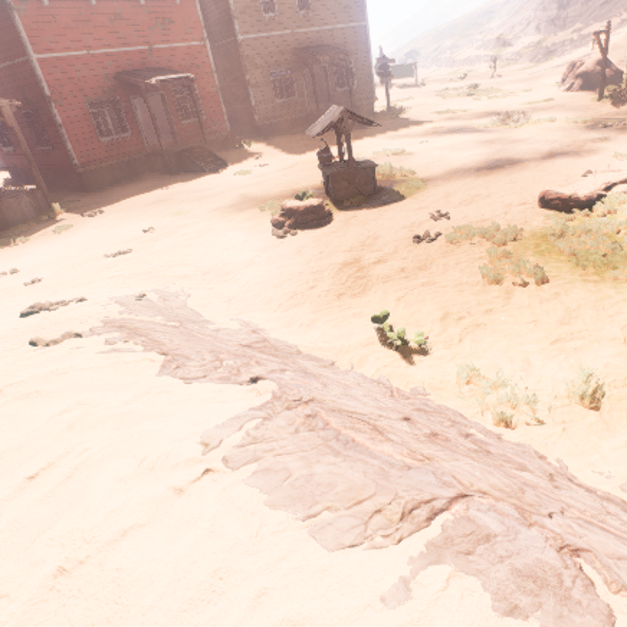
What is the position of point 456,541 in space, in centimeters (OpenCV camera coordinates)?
(40, 63, 124)

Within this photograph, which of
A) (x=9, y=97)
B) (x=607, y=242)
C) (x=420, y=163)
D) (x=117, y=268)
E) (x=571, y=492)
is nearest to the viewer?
(x=571, y=492)

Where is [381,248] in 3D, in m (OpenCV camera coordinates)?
(1.45, -1.35, 9.37)

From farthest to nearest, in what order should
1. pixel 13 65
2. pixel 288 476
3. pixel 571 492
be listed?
pixel 13 65, pixel 571 492, pixel 288 476

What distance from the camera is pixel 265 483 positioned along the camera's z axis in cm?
148

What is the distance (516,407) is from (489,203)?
7277mm

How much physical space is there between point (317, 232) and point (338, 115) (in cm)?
335

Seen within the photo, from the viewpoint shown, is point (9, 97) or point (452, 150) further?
point (9, 97)

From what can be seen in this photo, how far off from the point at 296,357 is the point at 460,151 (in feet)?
44.3

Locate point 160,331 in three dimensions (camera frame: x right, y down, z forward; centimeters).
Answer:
(-134, 16, 424)

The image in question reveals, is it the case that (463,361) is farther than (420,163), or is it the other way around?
(420,163)

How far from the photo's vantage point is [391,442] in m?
1.94

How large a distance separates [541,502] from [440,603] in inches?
32.2

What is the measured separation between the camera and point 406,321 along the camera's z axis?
6652 mm

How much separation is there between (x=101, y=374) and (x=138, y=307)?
423 cm

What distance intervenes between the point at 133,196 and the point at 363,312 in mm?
13614

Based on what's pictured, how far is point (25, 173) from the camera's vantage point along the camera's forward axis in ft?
76.8

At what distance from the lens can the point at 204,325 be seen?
6.63m

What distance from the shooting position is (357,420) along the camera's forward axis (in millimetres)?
2196

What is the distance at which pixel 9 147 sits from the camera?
903 inches

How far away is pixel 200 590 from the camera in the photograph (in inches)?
44.8

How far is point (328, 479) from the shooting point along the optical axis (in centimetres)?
153

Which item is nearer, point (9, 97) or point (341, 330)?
point (341, 330)
